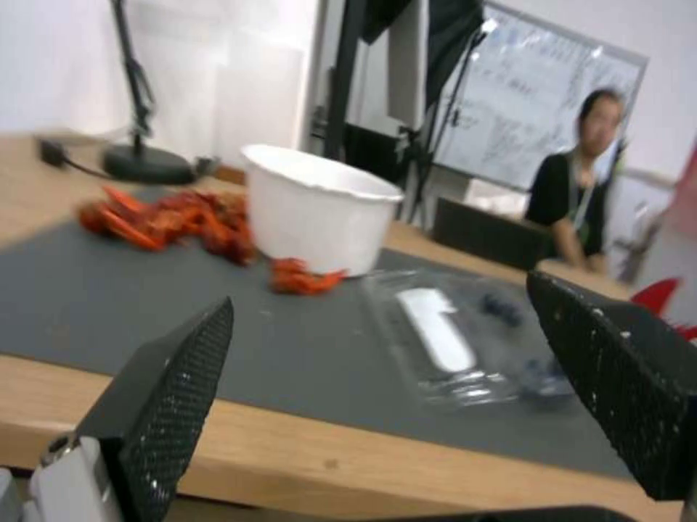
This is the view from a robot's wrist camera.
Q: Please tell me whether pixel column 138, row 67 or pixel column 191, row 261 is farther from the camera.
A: pixel column 138, row 67
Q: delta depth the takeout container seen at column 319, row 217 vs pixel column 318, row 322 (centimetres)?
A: 6.0
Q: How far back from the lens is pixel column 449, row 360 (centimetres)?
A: 30.8
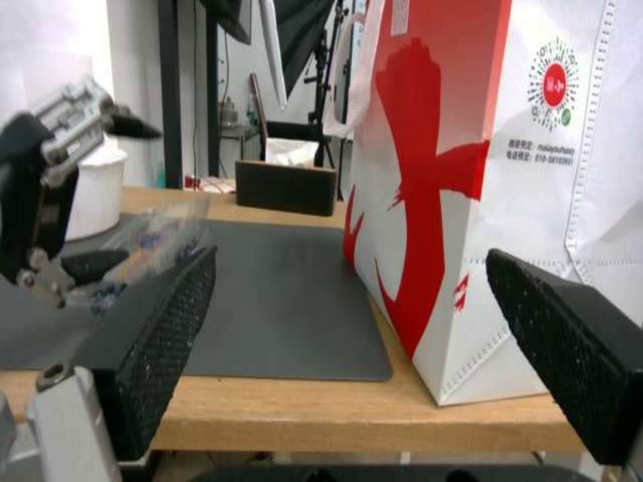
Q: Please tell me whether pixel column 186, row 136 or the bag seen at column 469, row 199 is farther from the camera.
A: pixel column 186, row 136
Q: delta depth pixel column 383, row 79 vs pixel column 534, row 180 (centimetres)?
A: 9.2
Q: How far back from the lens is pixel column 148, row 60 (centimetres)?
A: 94.4
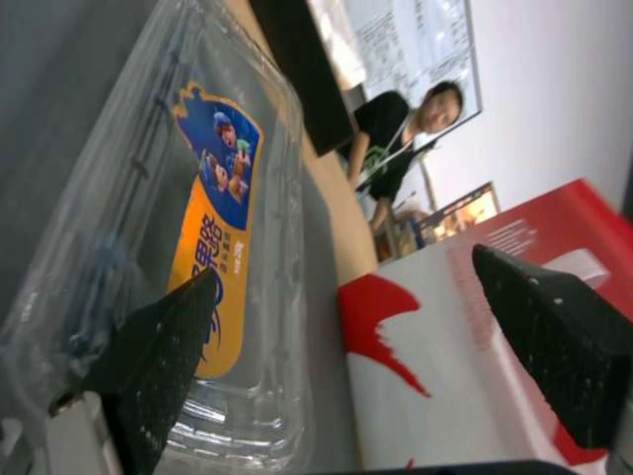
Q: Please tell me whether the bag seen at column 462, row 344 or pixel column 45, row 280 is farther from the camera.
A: bag seen at column 462, row 344
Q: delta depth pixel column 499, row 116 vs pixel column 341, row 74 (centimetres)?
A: 213.3
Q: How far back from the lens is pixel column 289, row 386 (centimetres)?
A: 23.6
